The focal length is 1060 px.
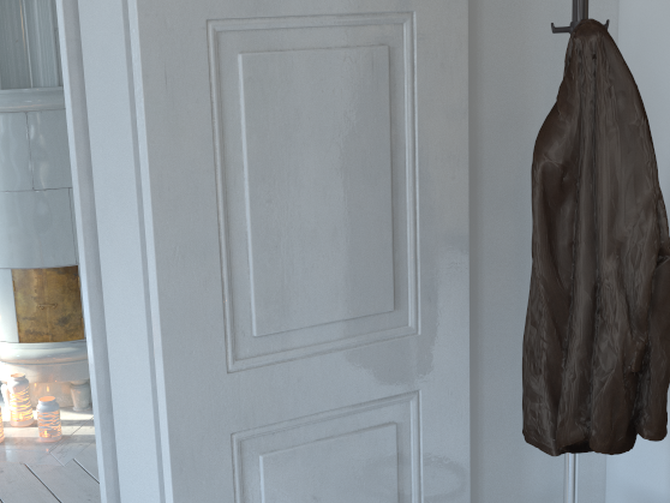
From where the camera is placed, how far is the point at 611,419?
182 centimetres

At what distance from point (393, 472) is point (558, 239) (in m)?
0.58

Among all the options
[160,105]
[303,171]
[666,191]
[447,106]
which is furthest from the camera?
[666,191]

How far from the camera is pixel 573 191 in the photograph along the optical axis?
5.97 feet

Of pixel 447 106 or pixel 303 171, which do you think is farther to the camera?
pixel 447 106

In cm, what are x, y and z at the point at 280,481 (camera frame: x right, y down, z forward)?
(-10, 43, 196)

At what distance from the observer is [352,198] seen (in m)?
1.96

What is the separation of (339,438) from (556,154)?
0.66 m

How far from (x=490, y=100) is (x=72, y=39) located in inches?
33.0

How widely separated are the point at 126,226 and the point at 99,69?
0.29 meters

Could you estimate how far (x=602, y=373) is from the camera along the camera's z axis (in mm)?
1819

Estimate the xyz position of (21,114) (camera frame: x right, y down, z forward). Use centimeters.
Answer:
(-123, -54, 411)

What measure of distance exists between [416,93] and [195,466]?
79 centimetres

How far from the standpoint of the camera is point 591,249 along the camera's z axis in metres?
1.82

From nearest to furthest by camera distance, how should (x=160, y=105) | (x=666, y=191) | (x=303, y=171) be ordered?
1. (x=160, y=105)
2. (x=303, y=171)
3. (x=666, y=191)

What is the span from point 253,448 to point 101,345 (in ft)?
1.34

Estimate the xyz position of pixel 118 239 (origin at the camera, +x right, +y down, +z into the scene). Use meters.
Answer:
(-0.40, -0.02, 1.92)

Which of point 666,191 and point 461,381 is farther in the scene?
point 666,191

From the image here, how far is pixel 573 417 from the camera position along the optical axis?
6.04 ft

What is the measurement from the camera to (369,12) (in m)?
1.92

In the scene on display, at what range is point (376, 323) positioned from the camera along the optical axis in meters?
2.03

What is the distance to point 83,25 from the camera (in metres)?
1.93

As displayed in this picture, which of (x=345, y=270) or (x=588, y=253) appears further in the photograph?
(x=345, y=270)
